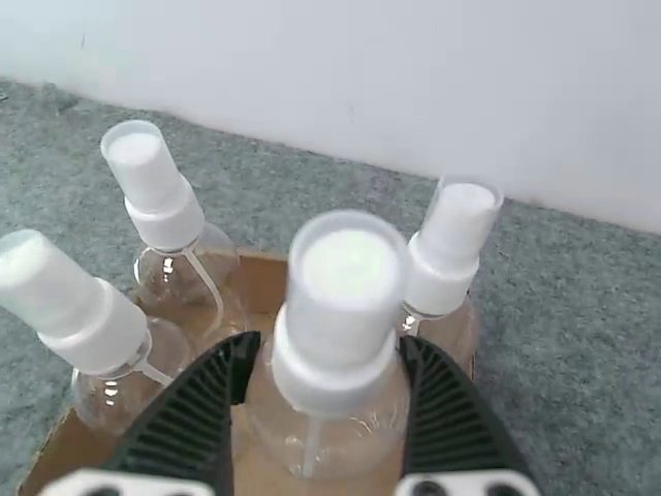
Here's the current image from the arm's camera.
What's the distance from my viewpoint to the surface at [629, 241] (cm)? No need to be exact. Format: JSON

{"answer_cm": 31}

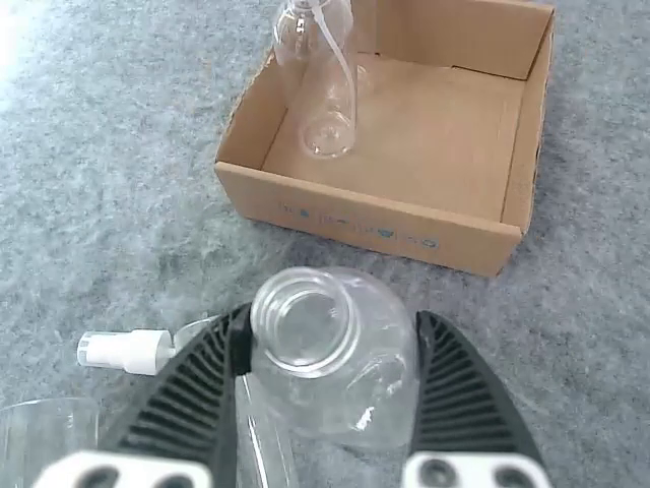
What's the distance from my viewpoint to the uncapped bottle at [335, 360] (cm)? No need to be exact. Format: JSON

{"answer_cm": 12}

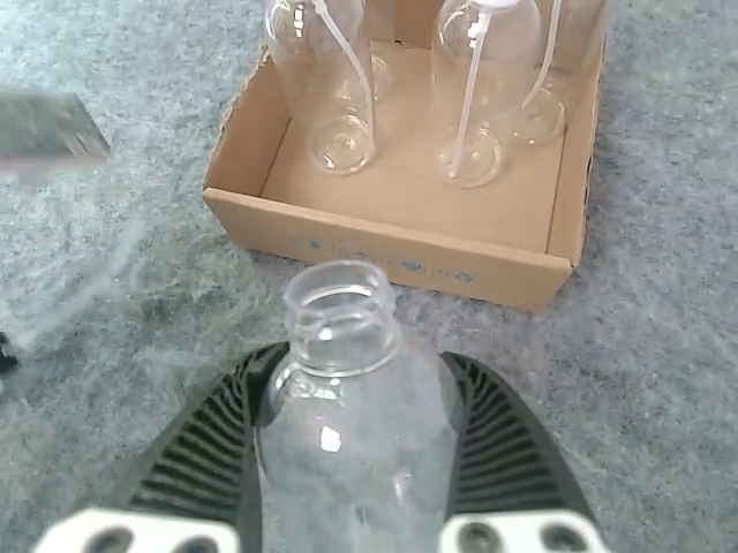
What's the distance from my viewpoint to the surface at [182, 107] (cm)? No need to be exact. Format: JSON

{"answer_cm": 32}

